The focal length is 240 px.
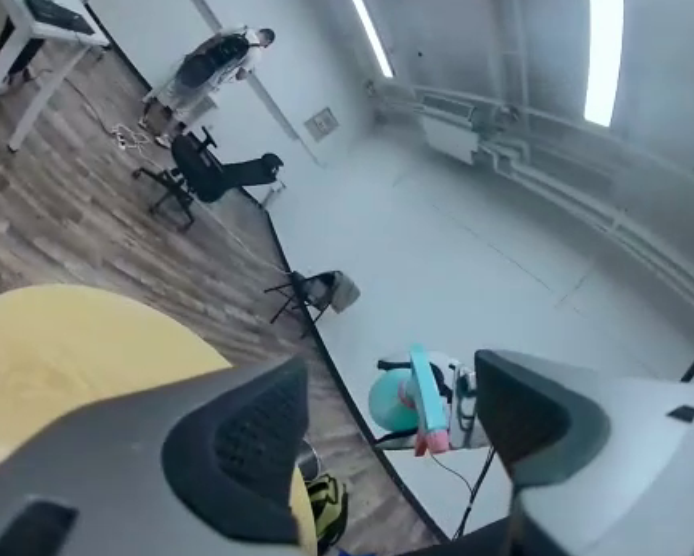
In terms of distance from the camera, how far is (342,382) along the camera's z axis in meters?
2.83

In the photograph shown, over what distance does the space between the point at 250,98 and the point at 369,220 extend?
3208 mm

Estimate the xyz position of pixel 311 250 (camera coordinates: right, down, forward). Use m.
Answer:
(-0.587, -0.440, 4.033)

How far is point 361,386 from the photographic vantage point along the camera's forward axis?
8.819 feet

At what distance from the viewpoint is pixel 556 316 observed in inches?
75.44

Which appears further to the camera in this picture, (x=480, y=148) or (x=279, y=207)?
(x=279, y=207)

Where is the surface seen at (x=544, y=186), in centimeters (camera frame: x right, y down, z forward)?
(214.8, -95.3, 198.1)

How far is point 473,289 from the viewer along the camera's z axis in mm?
2504

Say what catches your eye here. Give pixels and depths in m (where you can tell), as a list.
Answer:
- spray bottle [395, 402]: 0.290 m
- worktop [44, 358]

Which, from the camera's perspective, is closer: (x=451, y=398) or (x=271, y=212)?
(x=451, y=398)

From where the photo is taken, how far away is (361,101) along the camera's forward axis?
4.51m

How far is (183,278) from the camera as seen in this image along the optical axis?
6.074 feet

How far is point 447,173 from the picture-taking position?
3393 mm

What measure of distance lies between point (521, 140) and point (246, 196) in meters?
5.05

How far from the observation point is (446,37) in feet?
6.98

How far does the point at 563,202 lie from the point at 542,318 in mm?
1264

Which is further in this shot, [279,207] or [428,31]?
[279,207]

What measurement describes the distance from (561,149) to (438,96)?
1869mm
